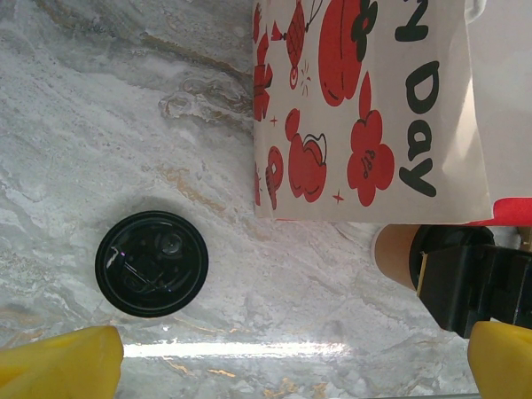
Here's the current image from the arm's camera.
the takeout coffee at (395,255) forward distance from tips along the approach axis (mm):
222
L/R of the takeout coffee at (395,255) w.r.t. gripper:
right
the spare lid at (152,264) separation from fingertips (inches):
10
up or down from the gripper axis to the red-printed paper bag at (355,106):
up
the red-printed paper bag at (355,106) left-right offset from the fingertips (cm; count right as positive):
+3
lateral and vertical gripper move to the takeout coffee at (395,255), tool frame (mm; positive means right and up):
+101, -113
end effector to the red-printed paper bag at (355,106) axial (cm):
9
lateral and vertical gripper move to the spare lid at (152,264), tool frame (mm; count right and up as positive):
-124, -101
